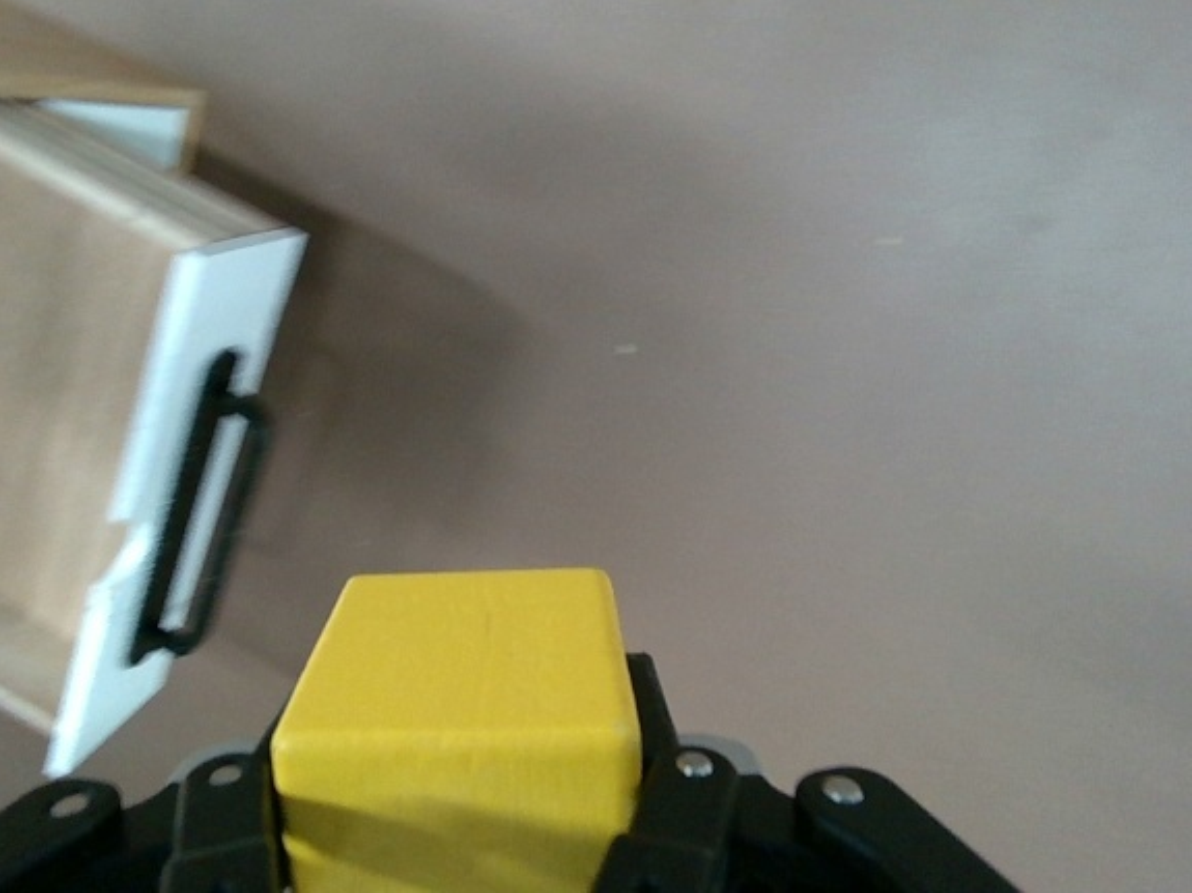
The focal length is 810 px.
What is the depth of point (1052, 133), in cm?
38.4
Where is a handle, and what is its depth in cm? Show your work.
Position in the image: (218, 405)
Opposite edges: (171, 503), (240, 523)
Span in pixels = sqrt((240 - 171)^2 + (523 - 503)^2) = 72 px
Real span: about 3.5 cm
Distance from the camera = focal length * real span / span in pixels = 810 * 3.5 / 72 = 39.4 cm
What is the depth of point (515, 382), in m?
0.507
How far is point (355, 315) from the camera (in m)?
0.527
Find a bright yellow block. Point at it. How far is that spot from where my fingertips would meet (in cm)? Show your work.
Where the fingertips would meet: pixel (480, 690), depth: about 16.4 cm
Bright yellow block: pixel (457, 738), depth: about 11.7 cm
Ahead = object depth - fingertip depth = 11.7 - 16.4 = -4.7 cm
Right of the fingertips: about 0.0 cm
Down from the fingertips: about -1.0 cm
Straight-line distance = sqrt(ahead^2 + right^2 + down^2) = sqrt((-4.7)^2 + 0.0^2 + (-1.0)^2) = 4.8 cm
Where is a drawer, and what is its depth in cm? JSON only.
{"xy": [65, 291], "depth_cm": 42.8}
